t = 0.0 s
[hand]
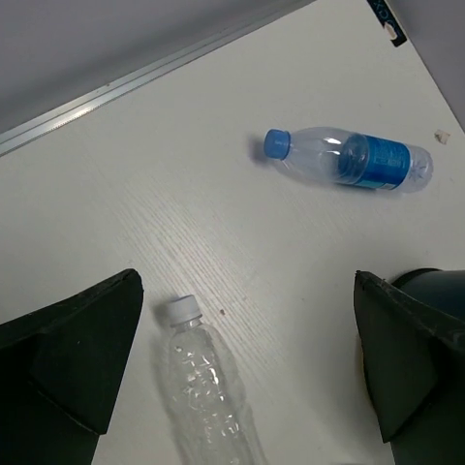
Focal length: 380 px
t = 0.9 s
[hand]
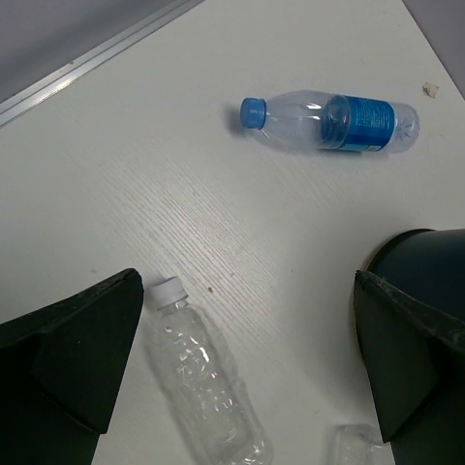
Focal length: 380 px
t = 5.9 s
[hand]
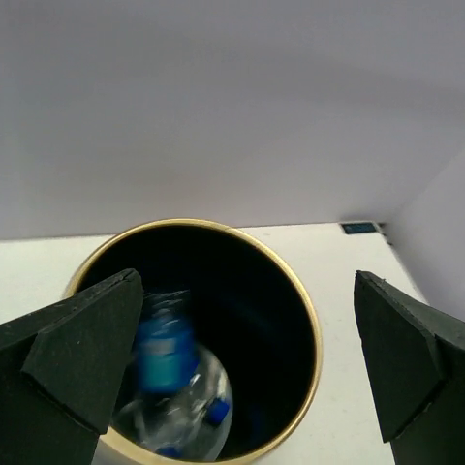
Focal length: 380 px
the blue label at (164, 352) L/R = left
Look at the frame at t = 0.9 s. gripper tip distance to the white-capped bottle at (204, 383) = 29.6 centimetres
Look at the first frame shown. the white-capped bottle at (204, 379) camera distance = 39.7 centimetres
